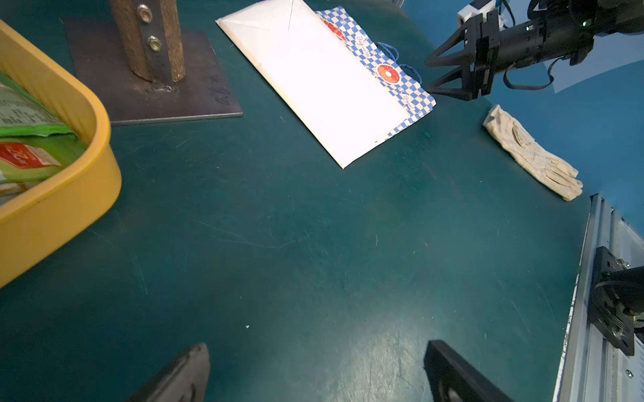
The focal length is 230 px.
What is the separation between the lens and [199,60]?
0.265 meters

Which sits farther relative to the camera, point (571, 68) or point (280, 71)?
point (571, 68)

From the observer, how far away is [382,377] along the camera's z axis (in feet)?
0.647

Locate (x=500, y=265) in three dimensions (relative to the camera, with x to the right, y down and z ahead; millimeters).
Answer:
(252, 67, 311)

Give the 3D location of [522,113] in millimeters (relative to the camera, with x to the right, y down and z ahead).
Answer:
(527, -243, 581)

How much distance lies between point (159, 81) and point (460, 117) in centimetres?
49.2

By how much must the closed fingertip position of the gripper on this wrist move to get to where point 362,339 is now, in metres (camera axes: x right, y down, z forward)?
(0.040, 0.056, 0.109)

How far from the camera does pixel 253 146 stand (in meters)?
0.247

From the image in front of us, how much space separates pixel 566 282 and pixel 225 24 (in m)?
0.615

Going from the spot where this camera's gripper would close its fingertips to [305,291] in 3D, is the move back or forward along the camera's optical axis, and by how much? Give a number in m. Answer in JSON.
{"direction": "forward", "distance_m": 0.108}

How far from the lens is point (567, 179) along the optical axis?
0.457m

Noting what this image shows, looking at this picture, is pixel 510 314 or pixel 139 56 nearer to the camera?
pixel 139 56

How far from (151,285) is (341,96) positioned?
0.299 m

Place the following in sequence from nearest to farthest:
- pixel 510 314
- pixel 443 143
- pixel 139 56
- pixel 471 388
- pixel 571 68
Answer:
pixel 471 388 → pixel 139 56 → pixel 510 314 → pixel 443 143 → pixel 571 68

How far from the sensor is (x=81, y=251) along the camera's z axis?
0.525 feet

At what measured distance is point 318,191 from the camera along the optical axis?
0.253 metres

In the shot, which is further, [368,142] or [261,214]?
[368,142]

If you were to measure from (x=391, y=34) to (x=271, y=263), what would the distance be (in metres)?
0.531

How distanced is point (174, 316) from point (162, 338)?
1.4 cm

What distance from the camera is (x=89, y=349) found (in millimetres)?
142

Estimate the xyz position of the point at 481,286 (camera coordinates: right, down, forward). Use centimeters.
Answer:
(20.5, 8.6, 28.2)

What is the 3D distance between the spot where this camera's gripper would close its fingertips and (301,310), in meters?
0.106

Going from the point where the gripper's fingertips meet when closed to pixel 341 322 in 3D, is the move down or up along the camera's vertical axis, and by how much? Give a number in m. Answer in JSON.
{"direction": "down", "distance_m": 0.041}

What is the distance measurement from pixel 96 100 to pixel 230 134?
115 millimetres

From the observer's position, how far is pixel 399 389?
7.81 inches

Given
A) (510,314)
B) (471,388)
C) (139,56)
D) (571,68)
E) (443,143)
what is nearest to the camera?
(471,388)

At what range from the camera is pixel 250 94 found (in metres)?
0.276
